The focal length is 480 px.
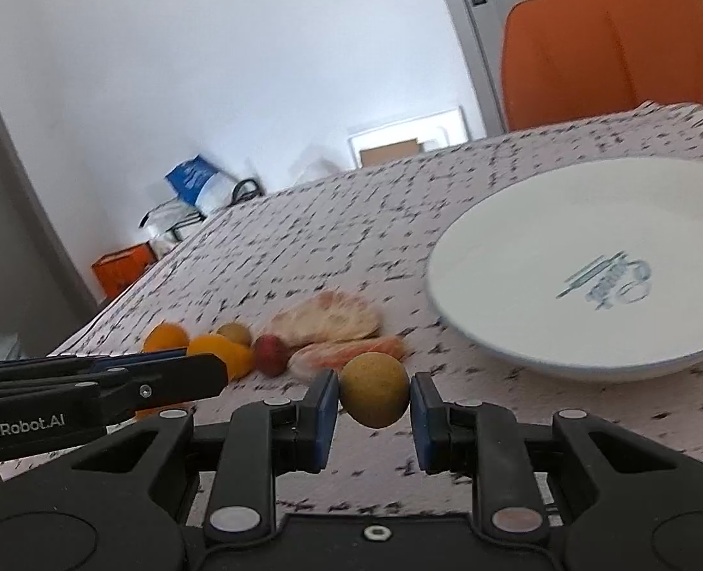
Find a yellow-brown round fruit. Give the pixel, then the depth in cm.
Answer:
(374,389), 12.5 cm

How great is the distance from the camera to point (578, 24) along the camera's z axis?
65.1 centimetres

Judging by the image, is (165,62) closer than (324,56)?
No

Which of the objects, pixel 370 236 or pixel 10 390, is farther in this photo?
pixel 370 236

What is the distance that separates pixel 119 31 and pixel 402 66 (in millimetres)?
1360

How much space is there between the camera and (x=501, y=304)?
255 mm

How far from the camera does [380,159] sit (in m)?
1.826

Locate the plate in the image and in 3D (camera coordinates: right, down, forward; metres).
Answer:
(686,202), at (0.205, -0.049, 0.240)

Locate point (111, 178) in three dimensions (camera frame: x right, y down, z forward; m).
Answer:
(-1.305, -0.562, 2.327)

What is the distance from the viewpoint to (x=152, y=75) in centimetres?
193.7

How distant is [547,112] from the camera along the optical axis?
26.12 inches

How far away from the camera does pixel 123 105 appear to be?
2060 millimetres

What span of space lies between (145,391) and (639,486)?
0.140m

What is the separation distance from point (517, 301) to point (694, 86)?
2.207 feet

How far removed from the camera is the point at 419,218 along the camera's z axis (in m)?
0.405

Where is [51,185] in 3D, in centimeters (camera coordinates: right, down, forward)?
(-184.3, -58.9, 248.1)

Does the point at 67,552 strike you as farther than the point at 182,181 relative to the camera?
No

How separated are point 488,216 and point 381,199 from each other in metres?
0.197

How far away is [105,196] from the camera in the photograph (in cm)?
240.3
